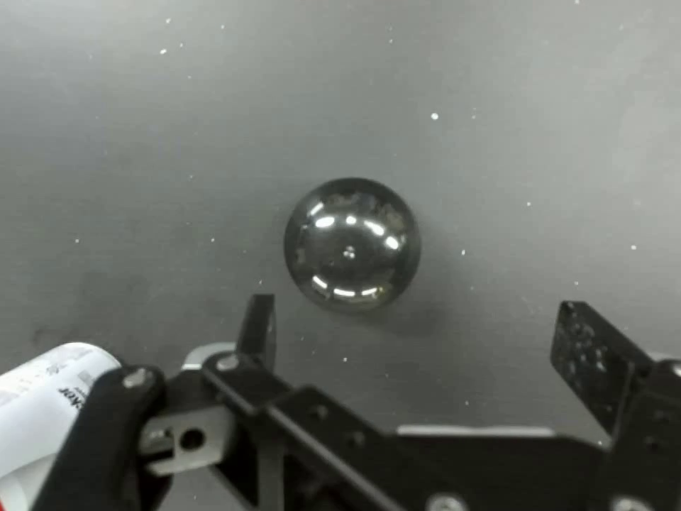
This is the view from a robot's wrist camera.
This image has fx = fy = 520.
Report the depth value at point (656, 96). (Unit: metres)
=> 0.217
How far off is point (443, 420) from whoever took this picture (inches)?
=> 9.6
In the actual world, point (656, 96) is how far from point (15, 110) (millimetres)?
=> 278
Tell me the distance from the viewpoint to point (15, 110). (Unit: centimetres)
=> 23.4
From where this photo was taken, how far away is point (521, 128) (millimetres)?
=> 222
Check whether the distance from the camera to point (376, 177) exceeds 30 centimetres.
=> nope
